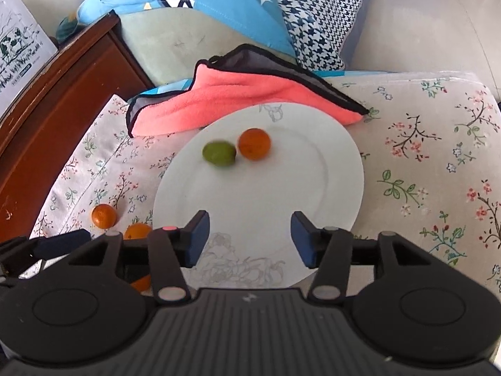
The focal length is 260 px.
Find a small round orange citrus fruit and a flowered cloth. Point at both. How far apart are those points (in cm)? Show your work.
Small round orange citrus fruit: pixel (255, 143), depth ≈ 24.6 cm
Flowered cloth: pixel (431, 139), depth ≈ 20.1 cm
Difference in the image plane ≈ 16.4 cm
Depth difference = 24.6 - 20.1 = 4.5 cm
Distance = √(difference in the image plane² + depth difference²) = √(16.4² + 4.5²) = 17.0 cm
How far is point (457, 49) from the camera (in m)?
0.671
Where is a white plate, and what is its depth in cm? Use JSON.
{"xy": [311, 171], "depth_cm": 22.6}
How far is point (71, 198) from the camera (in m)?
0.355
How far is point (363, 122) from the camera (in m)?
0.245
